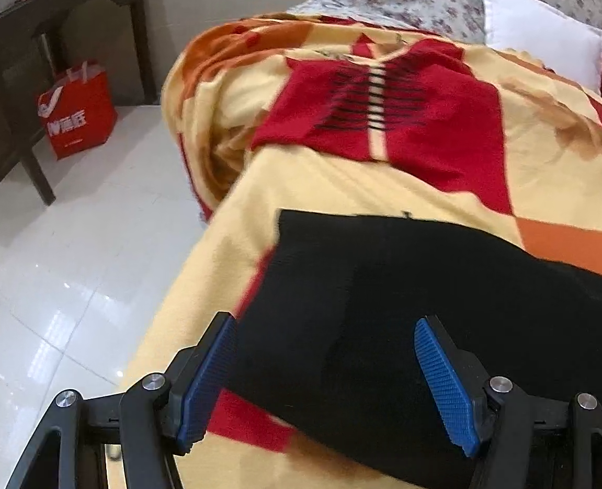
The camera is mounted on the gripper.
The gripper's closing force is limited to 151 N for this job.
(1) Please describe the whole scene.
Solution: A black cloth lies on a colorful blanket in yellow, red and orange, with a white pillow in the far corner. To the left is a shiny pale tiled floor with a red bag on it near some dark furniture legs. Two gripper fingers with blue pads reach in from the bottom of the view.
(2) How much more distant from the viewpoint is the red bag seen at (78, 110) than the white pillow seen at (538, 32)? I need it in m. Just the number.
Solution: 0.585
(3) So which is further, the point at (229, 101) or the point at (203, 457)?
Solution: point at (229, 101)
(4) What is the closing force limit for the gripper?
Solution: 151 N
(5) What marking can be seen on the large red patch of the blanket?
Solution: It has a row of thin dark stripes crossed by a pale band down the middle.
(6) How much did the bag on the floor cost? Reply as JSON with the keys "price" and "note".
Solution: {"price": null, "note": "The photo can't show what the bag cost."}
